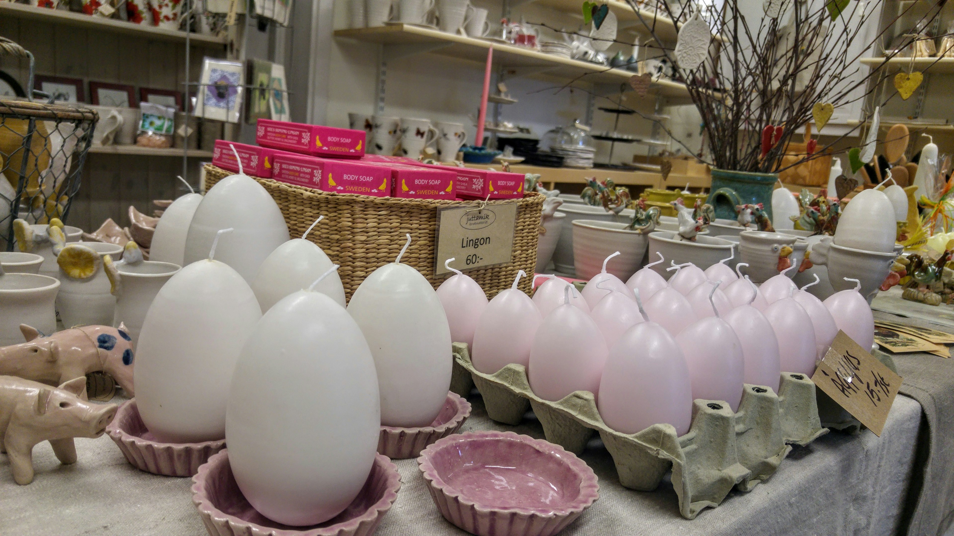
Between the woven wicker basket near (385,231) and the white egg candle near (303,410), the distance is 10.4 inches.
In reality, the white egg candle near (303,410) is 2.8 inches wide.
A ruler laid along the white egg candle near (303,410) would read about 4.8 inches.
